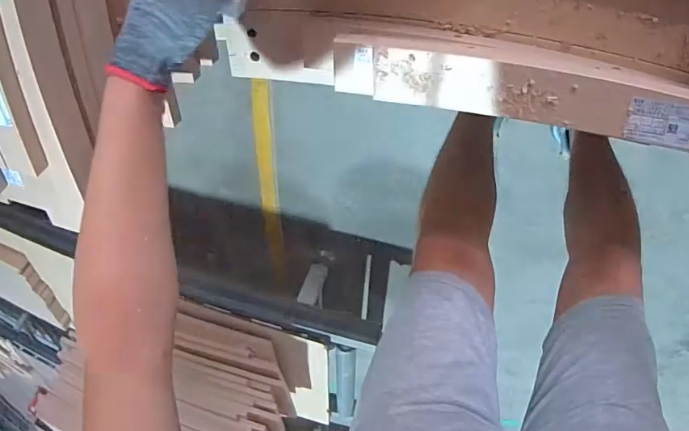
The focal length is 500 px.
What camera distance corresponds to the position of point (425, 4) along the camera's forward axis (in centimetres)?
40.4

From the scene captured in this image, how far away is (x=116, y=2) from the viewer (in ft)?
1.30

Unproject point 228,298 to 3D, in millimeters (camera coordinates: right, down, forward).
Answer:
(-370, 255, 1519)

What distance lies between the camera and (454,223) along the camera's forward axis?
722 mm

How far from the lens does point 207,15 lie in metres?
0.33

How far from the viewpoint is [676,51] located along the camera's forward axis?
1.132 ft

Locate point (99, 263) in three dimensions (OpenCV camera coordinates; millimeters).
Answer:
(-183, 33, 335)

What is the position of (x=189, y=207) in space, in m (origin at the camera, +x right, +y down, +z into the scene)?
(-0.496, -0.028, 1.535)

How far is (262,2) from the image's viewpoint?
438mm

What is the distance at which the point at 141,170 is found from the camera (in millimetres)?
350

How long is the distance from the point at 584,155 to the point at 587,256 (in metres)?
0.23

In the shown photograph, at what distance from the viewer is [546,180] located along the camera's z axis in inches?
46.62

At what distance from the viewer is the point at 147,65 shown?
335 millimetres
